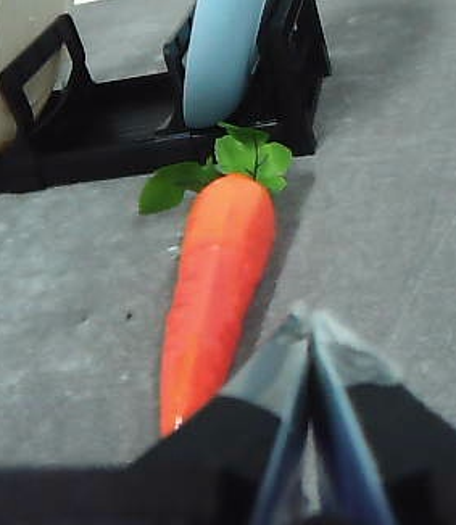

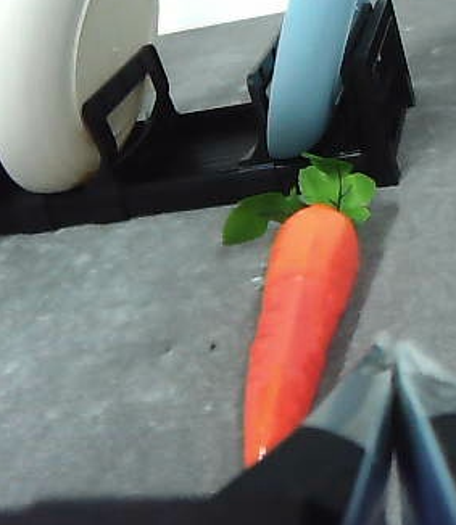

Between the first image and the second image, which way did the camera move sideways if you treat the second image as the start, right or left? right
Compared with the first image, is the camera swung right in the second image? no
